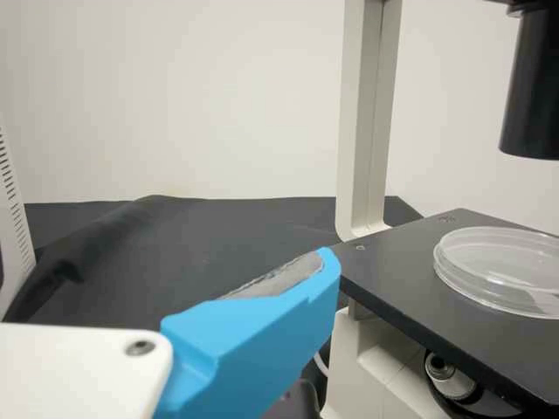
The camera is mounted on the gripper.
Less than 20 cm between the lens and the petri dish @ (501, 267)? (yes/no) Answer: No.
Who's farther from the camera here, the stage @ (410, 280) or the spot at (399, 138)? Answer: The spot at (399, 138).
Need to know how much deeper the spot at (527, 237) is than the spot at (405, 310). Answer: 6.0 cm.
How far does the camera sit from the spot at (505, 77)? Answer: 84.7 cm.
